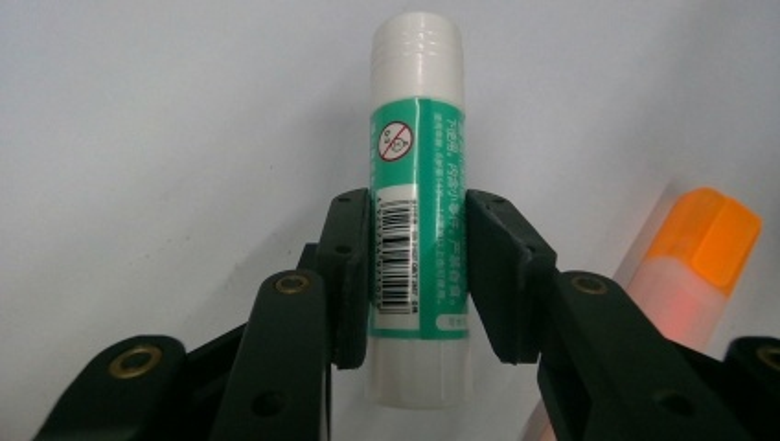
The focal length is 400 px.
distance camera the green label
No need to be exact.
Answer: ~8 cm
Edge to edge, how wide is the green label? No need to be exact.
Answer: ~2 cm
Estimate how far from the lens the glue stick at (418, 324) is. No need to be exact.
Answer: ~8 cm
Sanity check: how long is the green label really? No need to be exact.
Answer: ~5 cm
